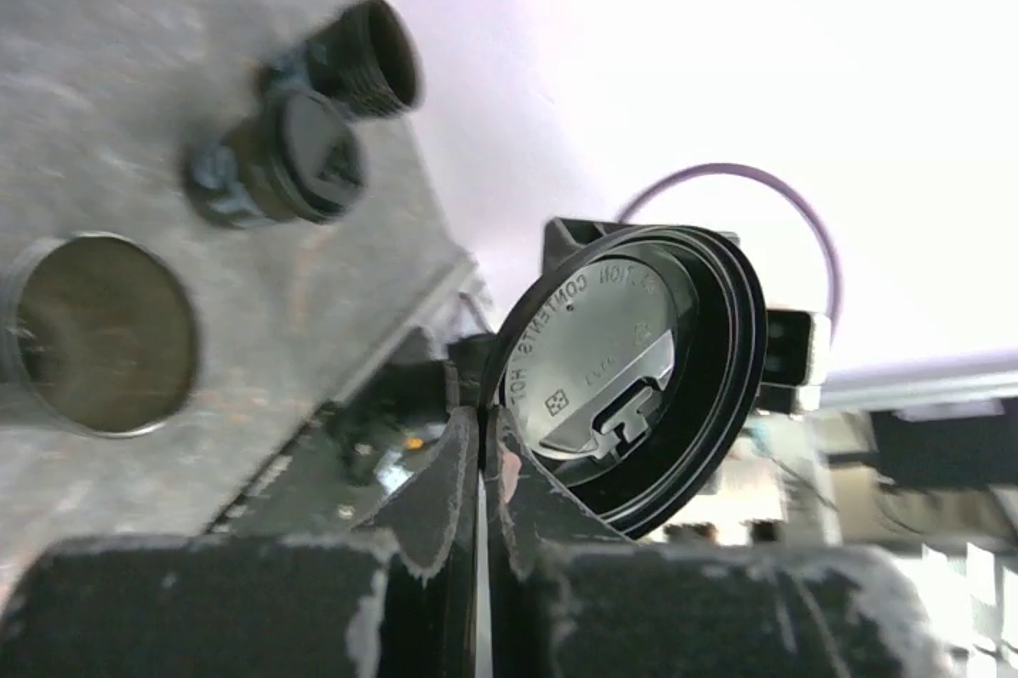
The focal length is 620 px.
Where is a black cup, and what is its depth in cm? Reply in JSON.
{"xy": [65, 352], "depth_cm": 32.9}
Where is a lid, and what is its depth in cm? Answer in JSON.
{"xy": [629, 348], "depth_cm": 18.2}
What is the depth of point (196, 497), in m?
0.391
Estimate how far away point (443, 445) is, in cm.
11.0
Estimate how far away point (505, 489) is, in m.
0.090
